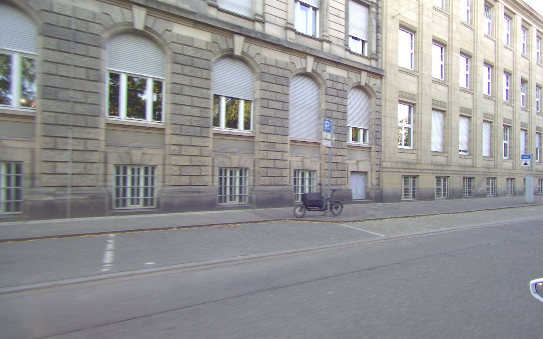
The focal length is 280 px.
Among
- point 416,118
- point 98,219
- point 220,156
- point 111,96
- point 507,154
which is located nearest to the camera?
point 98,219

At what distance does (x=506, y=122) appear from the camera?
2340 cm

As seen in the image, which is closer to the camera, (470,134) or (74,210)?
(74,210)

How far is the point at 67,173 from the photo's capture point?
26.8 feet

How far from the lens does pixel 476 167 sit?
20467 millimetres

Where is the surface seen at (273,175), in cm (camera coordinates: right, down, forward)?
(-2, 18, 1181)

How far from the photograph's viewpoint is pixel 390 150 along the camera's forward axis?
15491 mm

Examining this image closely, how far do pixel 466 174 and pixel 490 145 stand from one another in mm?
4456

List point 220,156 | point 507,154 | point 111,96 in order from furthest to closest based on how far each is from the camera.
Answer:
1. point 507,154
2. point 111,96
3. point 220,156

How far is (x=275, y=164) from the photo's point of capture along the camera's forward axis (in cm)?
1183

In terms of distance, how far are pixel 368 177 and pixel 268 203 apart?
6.37 meters

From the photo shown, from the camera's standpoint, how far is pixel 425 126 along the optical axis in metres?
17.2

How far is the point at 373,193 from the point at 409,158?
12.6 ft

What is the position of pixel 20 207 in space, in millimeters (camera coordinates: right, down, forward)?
(-7104, 982, 7819)

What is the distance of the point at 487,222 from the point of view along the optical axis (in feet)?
32.4

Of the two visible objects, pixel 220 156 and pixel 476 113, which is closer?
pixel 220 156

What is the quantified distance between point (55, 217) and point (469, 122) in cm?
2402

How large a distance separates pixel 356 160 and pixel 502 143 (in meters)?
18.1

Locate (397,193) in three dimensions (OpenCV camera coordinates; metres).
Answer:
(6.95, 1.21, 15.62)

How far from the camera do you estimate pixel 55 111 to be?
804cm

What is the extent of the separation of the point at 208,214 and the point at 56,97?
18.1 feet

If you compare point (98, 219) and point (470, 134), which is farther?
point (470, 134)

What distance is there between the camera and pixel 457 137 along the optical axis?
65.0 feet
